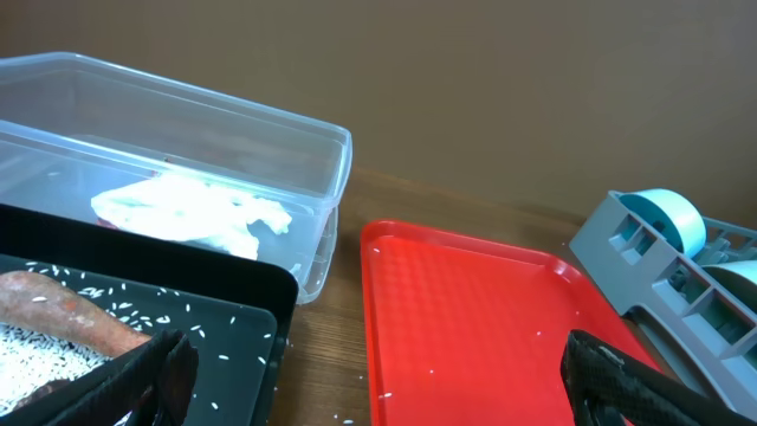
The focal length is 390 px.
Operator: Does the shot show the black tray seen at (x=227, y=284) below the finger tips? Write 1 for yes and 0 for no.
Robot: 0.
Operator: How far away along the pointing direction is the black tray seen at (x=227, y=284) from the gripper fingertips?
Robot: 177mm ahead.
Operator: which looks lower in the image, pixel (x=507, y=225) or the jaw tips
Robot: In the image, the jaw tips appear lower than pixel (x=507, y=225).
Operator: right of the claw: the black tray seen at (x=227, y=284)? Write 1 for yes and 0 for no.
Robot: 0
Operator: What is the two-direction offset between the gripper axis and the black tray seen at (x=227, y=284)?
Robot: You'd move 119mm to the left and 111mm down.
